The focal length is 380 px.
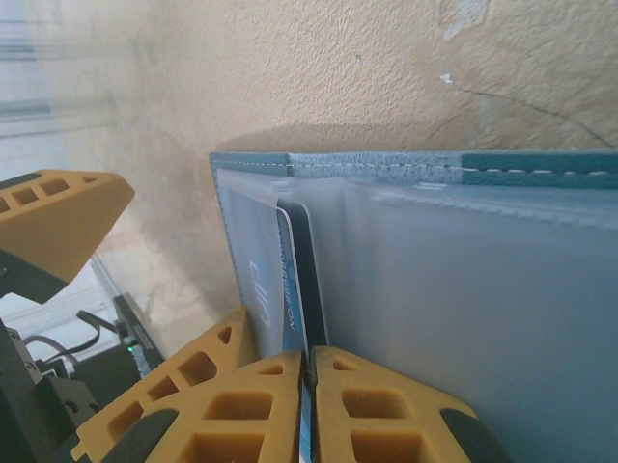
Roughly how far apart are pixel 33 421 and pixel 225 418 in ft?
0.363

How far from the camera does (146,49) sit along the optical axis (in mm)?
166

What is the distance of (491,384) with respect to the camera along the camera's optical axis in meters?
0.066

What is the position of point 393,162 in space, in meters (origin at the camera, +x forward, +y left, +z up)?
(0.075, -0.017, 0.013)

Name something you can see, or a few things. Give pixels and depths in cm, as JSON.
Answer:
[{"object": "dark-and-blue credit card", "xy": [294, 279], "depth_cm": 9.2}]

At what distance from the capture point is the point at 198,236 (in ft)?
0.593

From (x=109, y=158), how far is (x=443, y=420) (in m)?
0.299

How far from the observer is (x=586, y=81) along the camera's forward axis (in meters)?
0.049

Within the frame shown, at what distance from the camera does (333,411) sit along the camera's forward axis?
0.208ft

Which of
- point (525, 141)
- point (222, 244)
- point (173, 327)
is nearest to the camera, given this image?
point (525, 141)

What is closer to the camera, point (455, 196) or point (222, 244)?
point (455, 196)

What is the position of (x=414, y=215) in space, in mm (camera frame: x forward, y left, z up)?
(70, -20, 2)

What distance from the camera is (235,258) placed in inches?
5.38

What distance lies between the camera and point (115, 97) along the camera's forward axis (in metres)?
0.228

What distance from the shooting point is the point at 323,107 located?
8.9 cm

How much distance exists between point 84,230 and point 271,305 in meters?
0.124

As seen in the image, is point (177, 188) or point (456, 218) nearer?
point (456, 218)
